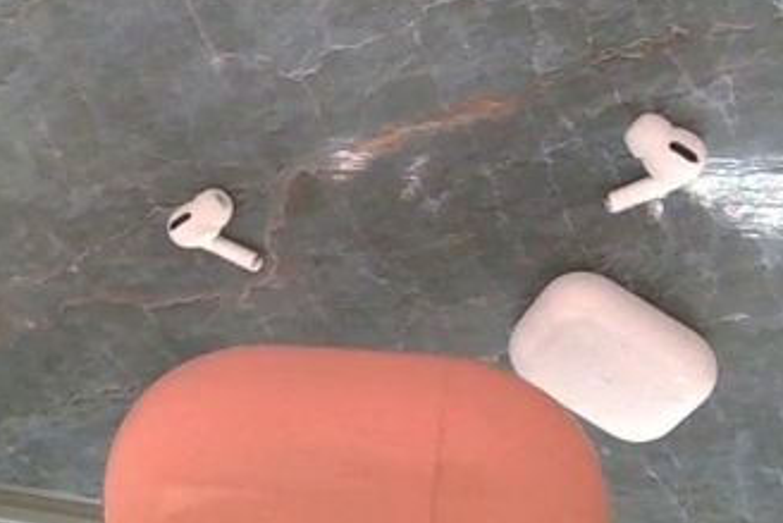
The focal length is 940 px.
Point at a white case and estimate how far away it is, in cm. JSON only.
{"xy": [607, 354], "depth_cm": 28.2}
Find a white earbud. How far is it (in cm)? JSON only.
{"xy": [671, 151], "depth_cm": 24.9}
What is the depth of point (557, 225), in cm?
28.3
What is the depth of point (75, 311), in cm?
35.8
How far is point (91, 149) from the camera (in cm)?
31.4
